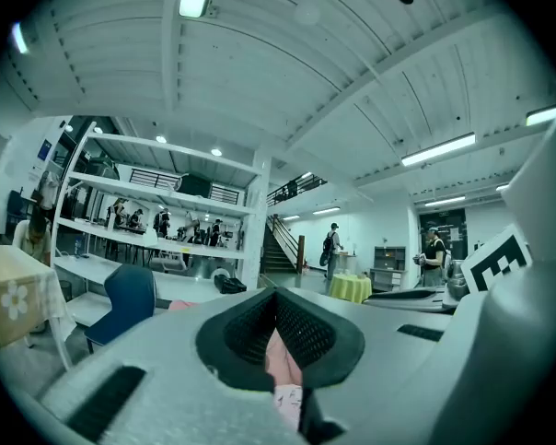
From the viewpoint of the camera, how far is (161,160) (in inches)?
43.26

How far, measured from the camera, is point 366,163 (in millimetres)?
2330

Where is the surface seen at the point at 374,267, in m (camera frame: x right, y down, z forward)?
(2.575, 1.216, 3.235)

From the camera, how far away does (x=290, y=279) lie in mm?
3406

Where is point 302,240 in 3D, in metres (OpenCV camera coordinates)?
(0.779, 0.589, 4.385)

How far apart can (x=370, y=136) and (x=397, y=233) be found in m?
2.61

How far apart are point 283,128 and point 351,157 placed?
1.35m

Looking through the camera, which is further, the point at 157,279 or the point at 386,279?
the point at 386,279

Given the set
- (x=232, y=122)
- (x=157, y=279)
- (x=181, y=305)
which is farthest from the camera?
(x=232, y=122)

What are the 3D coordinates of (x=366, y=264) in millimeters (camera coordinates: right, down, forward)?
(2473, 1187, 3441)

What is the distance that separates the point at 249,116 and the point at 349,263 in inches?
158.08

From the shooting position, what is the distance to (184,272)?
1.67 meters

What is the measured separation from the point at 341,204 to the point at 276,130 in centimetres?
349.6

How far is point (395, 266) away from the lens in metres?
2.79

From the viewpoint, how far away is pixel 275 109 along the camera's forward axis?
1.51m

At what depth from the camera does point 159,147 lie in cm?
85.9

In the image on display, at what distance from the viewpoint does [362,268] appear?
138.65 inches

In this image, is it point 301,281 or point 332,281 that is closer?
point 332,281

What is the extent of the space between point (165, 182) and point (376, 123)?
23.178ft

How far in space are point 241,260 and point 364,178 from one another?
3081 millimetres

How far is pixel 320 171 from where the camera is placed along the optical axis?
2.55m

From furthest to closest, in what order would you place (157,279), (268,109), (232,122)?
1. (232,122)
2. (268,109)
3. (157,279)

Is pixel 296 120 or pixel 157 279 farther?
pixel 296 120
